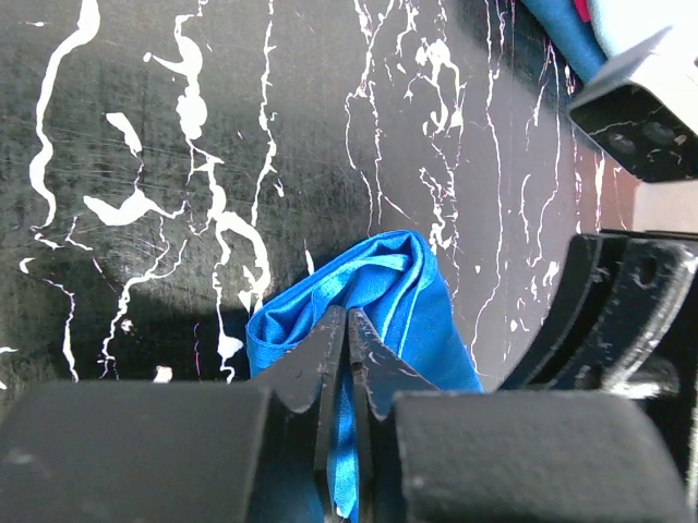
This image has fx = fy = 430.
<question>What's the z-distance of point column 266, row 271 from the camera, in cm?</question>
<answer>14.0 cm</answer>
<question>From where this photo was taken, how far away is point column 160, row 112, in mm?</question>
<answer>117 mm</answer>
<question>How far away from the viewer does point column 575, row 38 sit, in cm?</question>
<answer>24.8 cm</answer>
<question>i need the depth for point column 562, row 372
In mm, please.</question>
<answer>126 mm</answer>
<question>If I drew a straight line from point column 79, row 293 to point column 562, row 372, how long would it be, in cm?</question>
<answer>13.6 cm</answer>
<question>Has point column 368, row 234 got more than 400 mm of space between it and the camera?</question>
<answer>No</answer>
